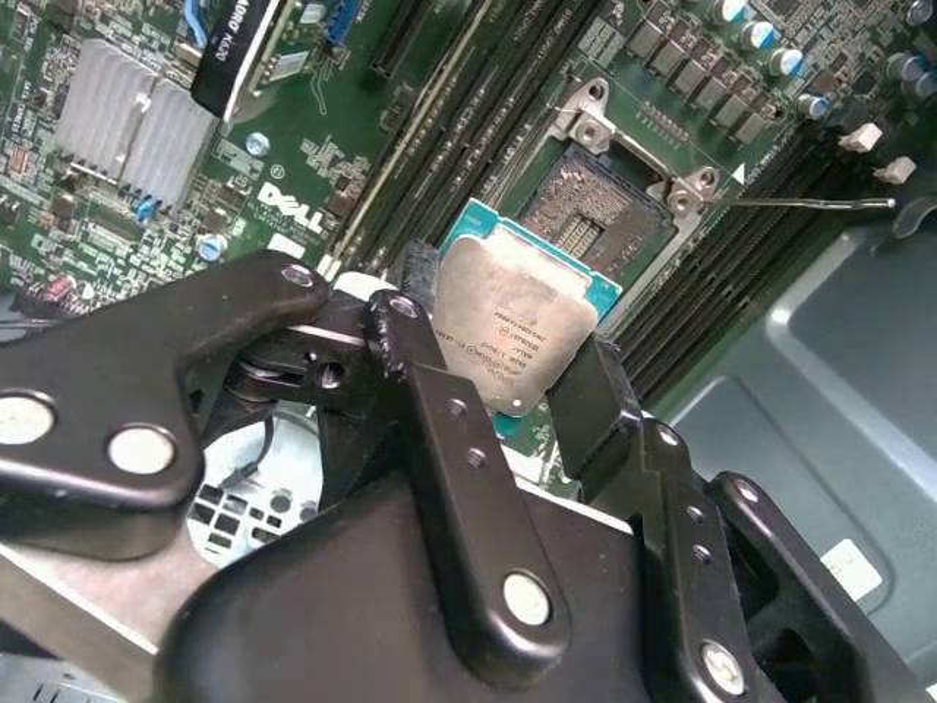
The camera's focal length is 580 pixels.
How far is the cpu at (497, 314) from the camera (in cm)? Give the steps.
Real span ≈ 4.2 cm
Opposite edges: (438, 269), (567, 366)
Span in pixels = √((567 − 438)² + (366 − 269)²) = 161 px
Distance from the camera = focal length × real span ÷ span in pixels = 580 × 4.2 ÷ 161 = 15.1 cm
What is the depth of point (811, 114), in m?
0.207
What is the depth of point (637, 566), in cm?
8.5
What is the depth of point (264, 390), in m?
0.099
